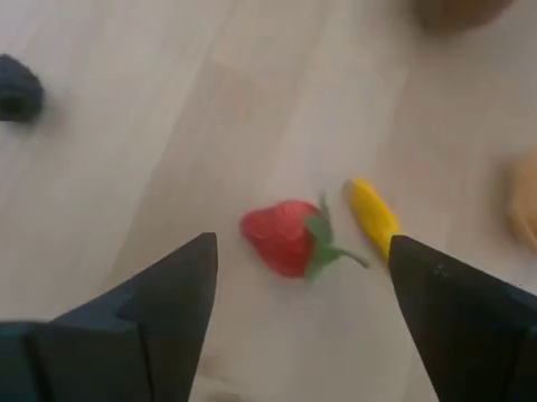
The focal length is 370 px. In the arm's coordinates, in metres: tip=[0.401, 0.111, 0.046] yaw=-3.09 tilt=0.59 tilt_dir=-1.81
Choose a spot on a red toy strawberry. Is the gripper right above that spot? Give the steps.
Red toy strawberry: pixel (286, 229)
Spot straight below the gripper: (272, 263)
Error right in the picture ≈ 0.004 m
Error up in the picture ≈ 0.014 m
Picture right, in the arm's axes = (cos(yaw), sin(yaw)) = (cos(-3.09), sin(-3.09)) = (-0.999, -0.052)
Picture up, in the arm's axes = (-sin(yaw), cos(yaw)) = (0.052, -0.999)
Move = error right × picture right + error up × picture up = 0.004 × (-0.999, -0.052) + 0.014 × (0.052, -0.999) = (-0.003, -0.014) m
New position = tip + move = (0.401, 0.111) + (-0.003, -0.014) = (0.398, 0.097) m
Length of the move = √((-0.003)² + (-0.014)²) = 0.014 m
Lined up (within 0.02 m)? 0.014 < 0.02, so yes
